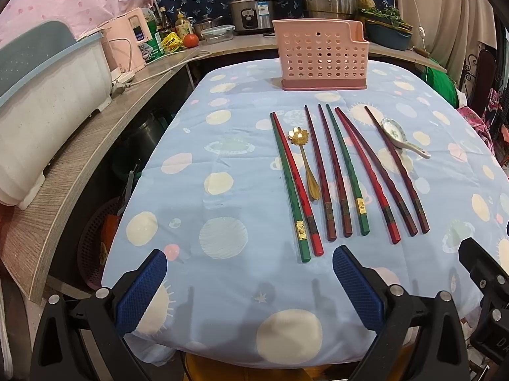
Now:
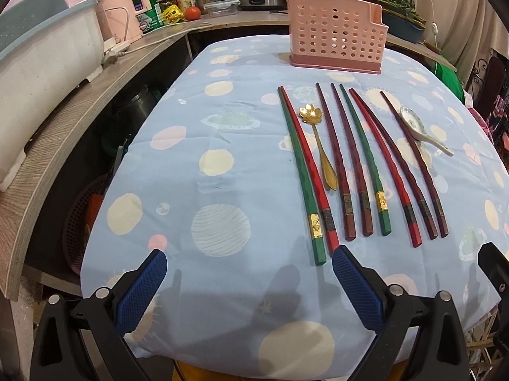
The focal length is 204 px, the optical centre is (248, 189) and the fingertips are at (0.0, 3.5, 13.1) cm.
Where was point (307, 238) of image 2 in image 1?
[294, 240]
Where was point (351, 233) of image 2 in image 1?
[332, 235]
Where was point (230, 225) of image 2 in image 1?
[231, 233]
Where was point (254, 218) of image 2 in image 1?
[250, 226]
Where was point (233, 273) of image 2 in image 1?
[234, 271]
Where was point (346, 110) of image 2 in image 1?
[331, 128]
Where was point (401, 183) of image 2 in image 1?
[380, 189]
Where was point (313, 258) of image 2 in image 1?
[300, 256]
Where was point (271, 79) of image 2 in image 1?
[264, 106]
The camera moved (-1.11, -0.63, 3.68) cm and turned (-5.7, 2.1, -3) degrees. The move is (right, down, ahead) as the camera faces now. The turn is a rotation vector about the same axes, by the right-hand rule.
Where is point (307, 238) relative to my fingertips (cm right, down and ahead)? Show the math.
Match in image 1: (294, 240)
Lens distortion: small
With the camera's turn undone = (294, 240) rotated by (5.7, -2.1, 3) degrees = (283, 221)
Shift in x = 283 - 307 = -24 px
Pixels from centre = 283 - 248 = 35 px
Depth = (focal length * move right - pixels from centre * move ahead) / shift = (204 * (-1.11) - 35 * 3.68) / (-24) = (-226.44 - 128.8) / (-24) = -355.24 / (-24) = 14.8 cm
Right of the camera ≈ 4.6 cm
Down from the camera ≈ 3.8 cm
From the fingertips = (right, down, depth) - fingertips = (4.6, 3.8, 14.8) - (0.0, 3.5, 13.1) = (4.6, 0.3, 1.7) cm
If I closed now, would that point be between the fingertips? no
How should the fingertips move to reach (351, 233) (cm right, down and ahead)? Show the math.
Match in image 1: (332, 235)
Lens distortion: too large to triangulate
Depth ≈ 13.9 cm
Right of the camera ≈ 7.9 cm
Down from the camera ≈ 3.4 cm
From the fingertips = (right, down, depth) - fingertips = (7.9, 3.4, 13.9) - (0.0, 3.5, 13.1) = (7.9, -0.1, 0.8) cm
If I closed now, would that point be between the fingertips? no
